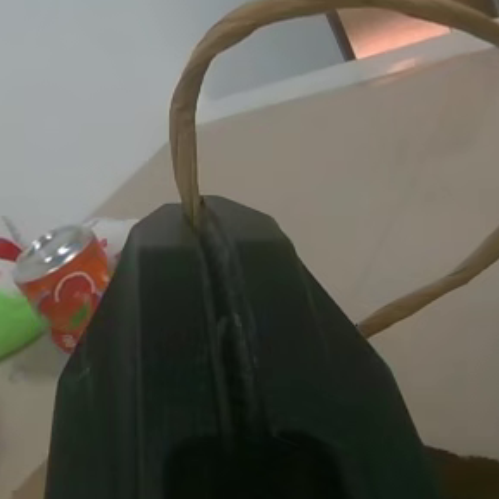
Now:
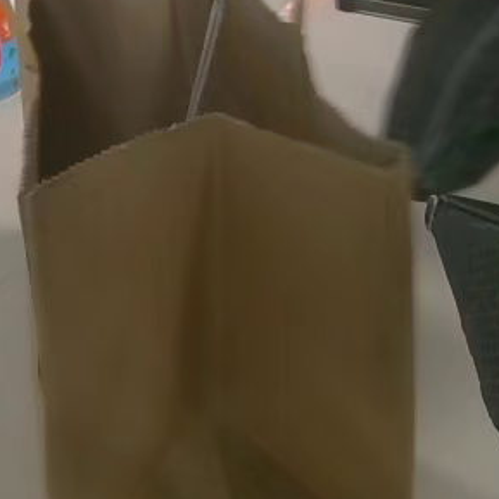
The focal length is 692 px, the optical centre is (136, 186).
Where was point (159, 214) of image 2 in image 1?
out of view
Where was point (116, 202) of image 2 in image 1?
out of view
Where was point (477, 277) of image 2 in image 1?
on the gripper
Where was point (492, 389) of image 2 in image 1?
on the gripper
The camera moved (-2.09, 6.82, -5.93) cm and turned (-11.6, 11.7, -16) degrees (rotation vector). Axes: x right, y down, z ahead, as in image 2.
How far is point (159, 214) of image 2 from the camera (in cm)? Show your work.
Match in image 1: out of view, so can't triangulate
Depth by eye ≈ 15.2 cm
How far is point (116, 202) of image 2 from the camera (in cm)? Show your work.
Match in image 1: out of view, so can't triangulate
Depth by eye ≈ 14.3 cm
